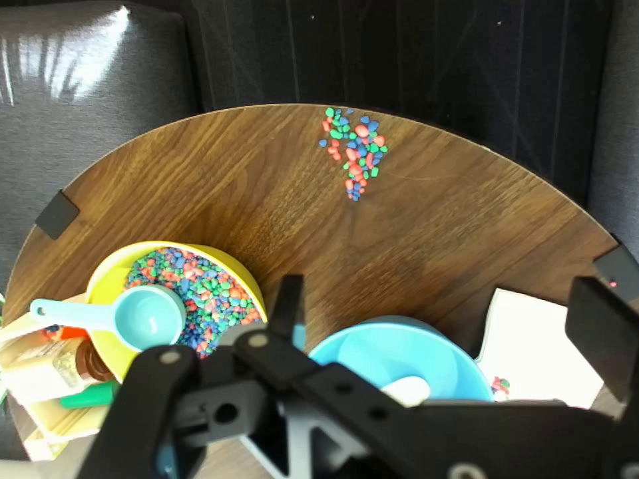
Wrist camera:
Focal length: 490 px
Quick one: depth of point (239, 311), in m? Maybe 0.449 metres.
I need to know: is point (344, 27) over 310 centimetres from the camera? No.
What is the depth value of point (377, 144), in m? 0.405 metres from the camera.
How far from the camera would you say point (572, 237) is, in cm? Roughly 39.7 centimetres from the viewpoint.
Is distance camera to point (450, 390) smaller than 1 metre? Yes.
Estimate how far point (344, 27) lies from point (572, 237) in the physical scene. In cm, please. The distance is about 110.3 centimetres.
